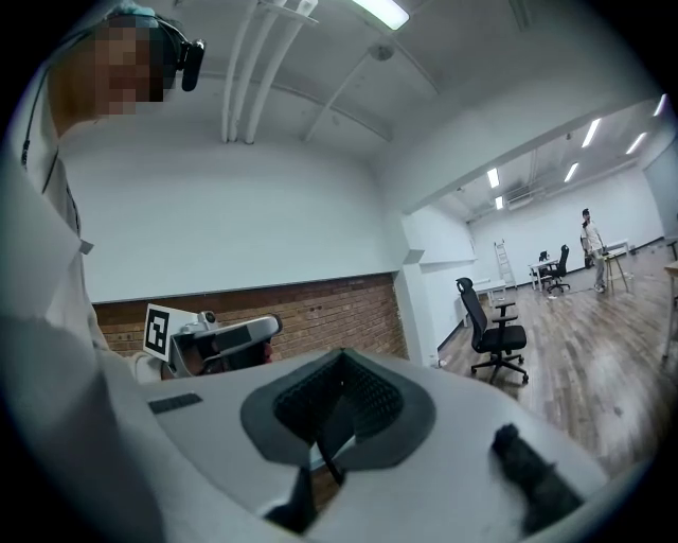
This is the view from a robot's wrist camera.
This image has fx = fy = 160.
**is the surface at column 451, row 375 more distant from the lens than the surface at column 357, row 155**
no

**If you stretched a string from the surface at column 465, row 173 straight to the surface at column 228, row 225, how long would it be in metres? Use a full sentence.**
Going straight from the surface at column 465, row 173 to the surface at column 228, row 225 covers 2.20 m.

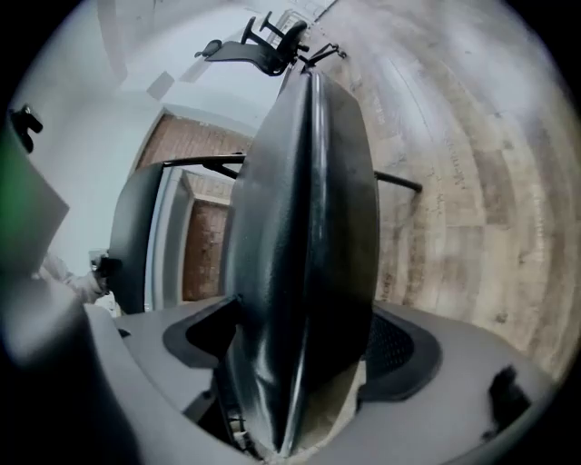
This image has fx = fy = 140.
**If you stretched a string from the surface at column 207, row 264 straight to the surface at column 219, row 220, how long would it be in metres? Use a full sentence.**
Going straight from the surface at column 207, row 264 to the surface at column 219, row 220 covers 0.52 m.

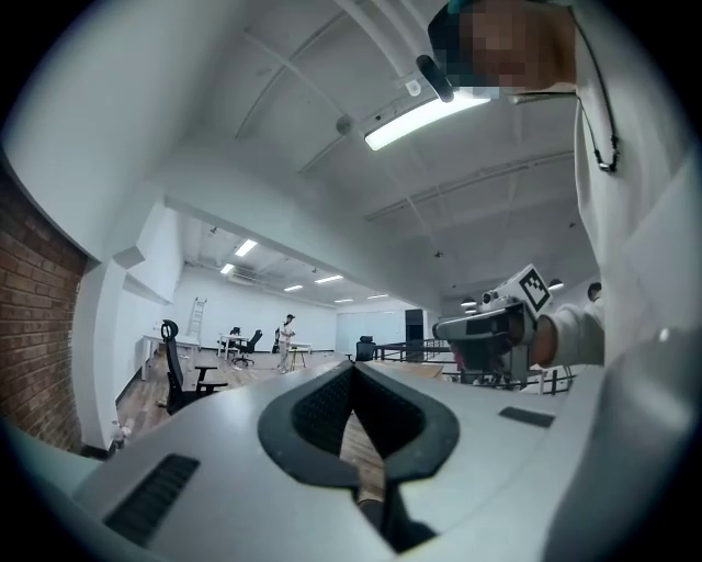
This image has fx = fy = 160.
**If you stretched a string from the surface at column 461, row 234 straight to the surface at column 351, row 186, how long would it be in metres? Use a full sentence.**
Going straight from the surface at column 461, row 234 to the surface at column 351, row 186 covers 2.90 m.

